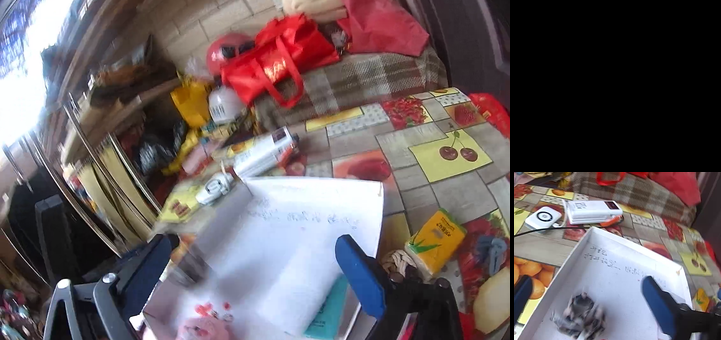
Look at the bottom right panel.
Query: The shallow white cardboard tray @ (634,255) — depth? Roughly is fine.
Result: 31 centimeters
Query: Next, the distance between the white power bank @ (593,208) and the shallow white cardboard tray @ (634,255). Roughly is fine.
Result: 16 centimeters
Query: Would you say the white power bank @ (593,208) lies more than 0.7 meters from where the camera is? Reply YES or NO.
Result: NO
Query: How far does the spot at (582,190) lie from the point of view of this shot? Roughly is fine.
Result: 60 centimeters
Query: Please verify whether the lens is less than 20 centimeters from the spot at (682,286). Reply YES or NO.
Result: NO
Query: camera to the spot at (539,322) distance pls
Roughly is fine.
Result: 15 centimeters
